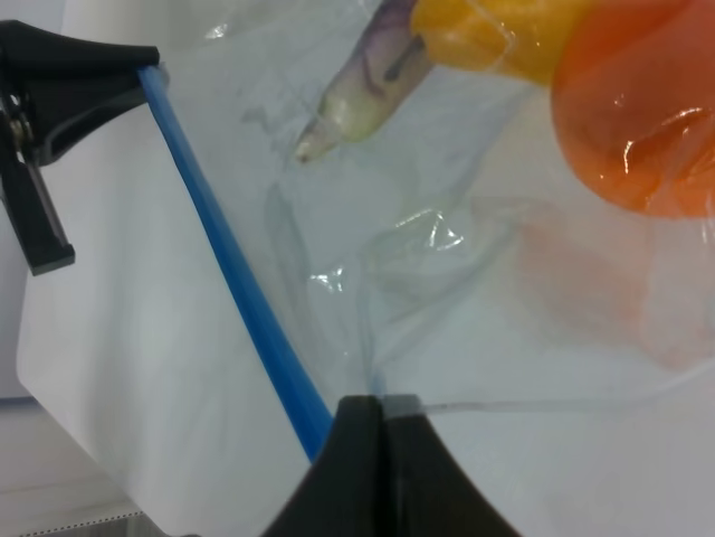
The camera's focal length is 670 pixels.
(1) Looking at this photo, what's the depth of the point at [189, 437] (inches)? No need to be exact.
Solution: 18 inches.
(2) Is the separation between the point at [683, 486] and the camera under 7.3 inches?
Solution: No.
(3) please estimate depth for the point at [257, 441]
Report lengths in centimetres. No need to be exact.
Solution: 41 centimetres.
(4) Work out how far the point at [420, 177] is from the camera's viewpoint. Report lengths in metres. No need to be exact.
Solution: 0.35 metres.
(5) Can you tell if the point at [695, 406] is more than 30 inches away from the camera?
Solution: No.
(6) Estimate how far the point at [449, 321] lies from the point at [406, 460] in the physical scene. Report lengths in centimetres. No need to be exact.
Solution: 24 centimetres.
